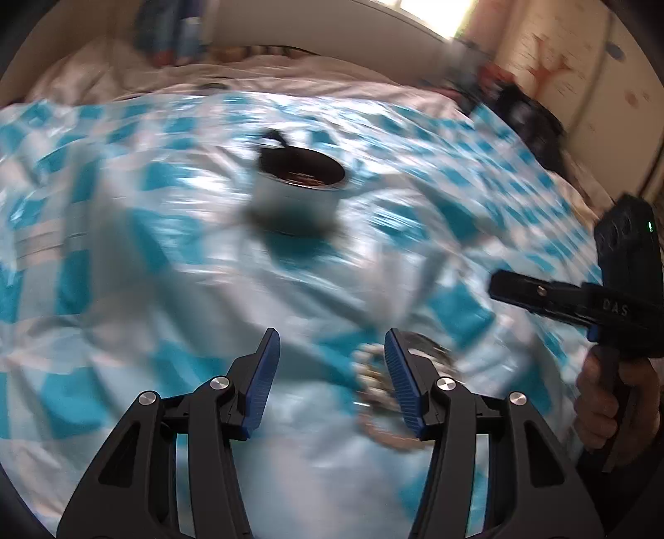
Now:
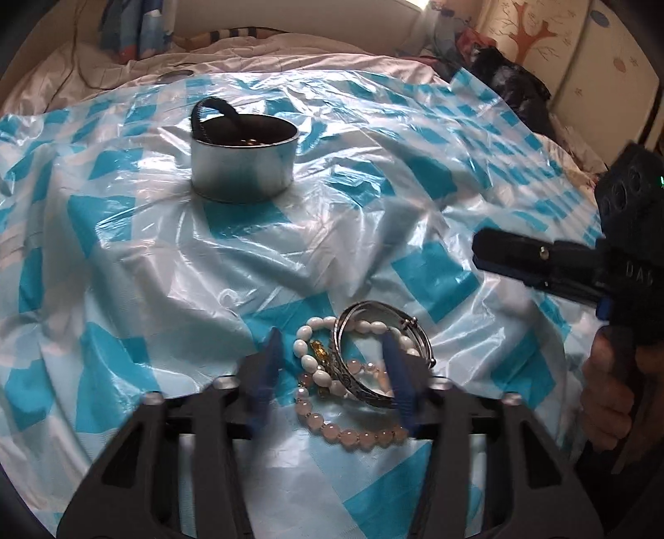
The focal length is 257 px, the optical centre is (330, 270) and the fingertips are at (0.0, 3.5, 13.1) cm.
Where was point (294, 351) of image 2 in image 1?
[351, 372]
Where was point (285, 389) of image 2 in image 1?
[344, 402]
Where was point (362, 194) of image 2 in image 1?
[402, 236]
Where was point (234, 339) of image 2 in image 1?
[307, 362]
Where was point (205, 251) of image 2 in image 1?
[276, 282]
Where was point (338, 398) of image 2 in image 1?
[389, 411]
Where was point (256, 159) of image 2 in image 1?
[315, 198]
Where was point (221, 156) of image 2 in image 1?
[283, 191]
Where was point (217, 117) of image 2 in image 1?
[274, 149]
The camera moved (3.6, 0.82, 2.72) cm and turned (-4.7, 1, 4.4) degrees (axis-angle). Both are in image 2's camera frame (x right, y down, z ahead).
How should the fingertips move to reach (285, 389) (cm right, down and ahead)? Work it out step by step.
Match in image 1: (344, 402)
Lens distortion: too large to triangulate
Estimated depth ≈ 11.7 cm
Right of the camera ≈ -2.2 cm
Down from the camera ≈ 6.0 cm
Offset = (right, down, depth) − fingertips = (-2.2, 6.0, 11.7) − (0.0, 3.5, 13.1) = (-2.2, 2.5, -1.4) cm
Between the fingers? no
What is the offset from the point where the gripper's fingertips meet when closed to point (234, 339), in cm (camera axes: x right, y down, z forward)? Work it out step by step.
Match in image 1: (307, 362)
Lens distortion: too large to triangulate
Estimated depth ≈ 12.0 cm
Right of the camera ≈ -4.8 cm
Down from the camera ≈ 3.5 cm
Offset = (right, down, depth) − fingertips = (-4.8, 3.5, 12.0) − (0.0, 3.5, 13.1) = (-4.8, 0.0, -1.1) cm
Between the fingers? maybe
